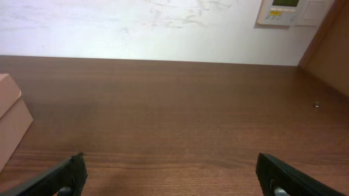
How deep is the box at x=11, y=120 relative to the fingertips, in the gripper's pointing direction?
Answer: Close to 0.161 m.
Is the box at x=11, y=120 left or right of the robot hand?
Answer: Going by the photo, left.
